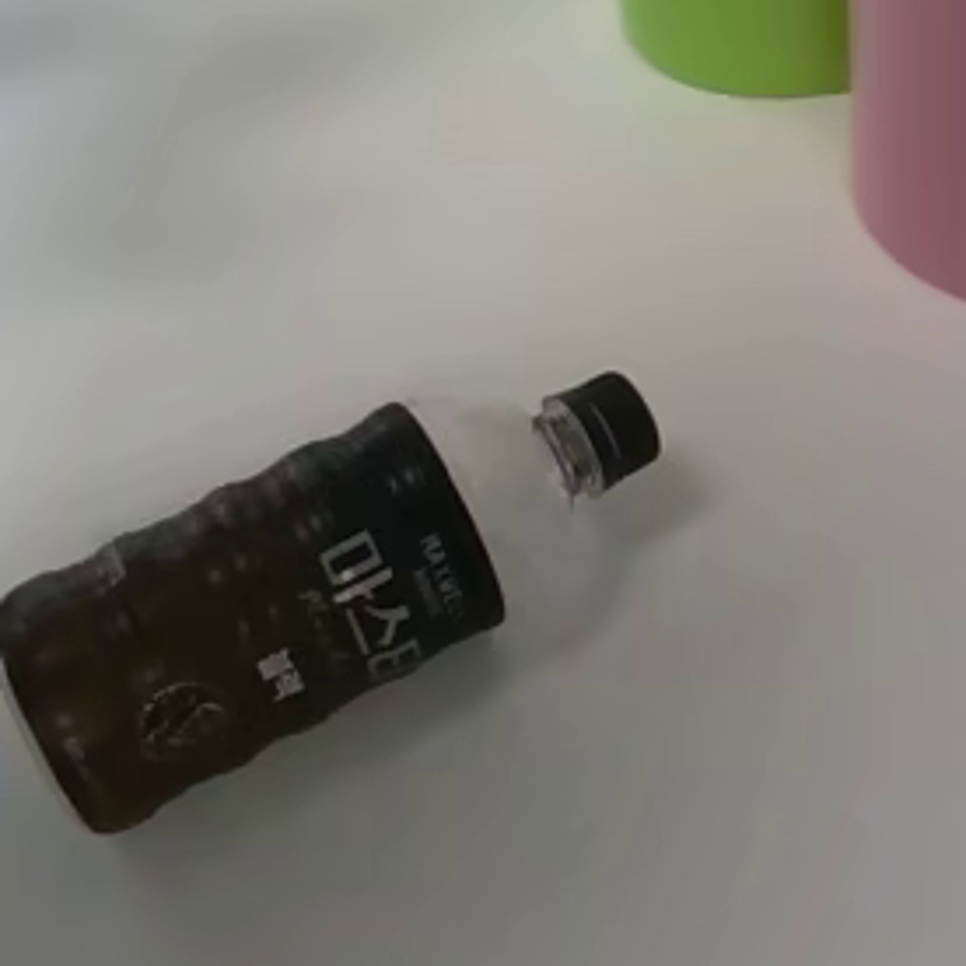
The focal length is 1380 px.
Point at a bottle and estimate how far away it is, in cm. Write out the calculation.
Location: (138, 673)
Endpoints: (26, 721), (656, 434)
Apparent size = sqrt((656 - 26)^2 + (721 - 434)^2) = 692 px
Physical size: about 18.1 cm
Distance = focal length * physical size / apparent size = 1380 * 18.1 / 692 = 36.1 cm
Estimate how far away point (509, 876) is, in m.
0.343
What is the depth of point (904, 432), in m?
0.425
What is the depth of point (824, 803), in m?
0.344
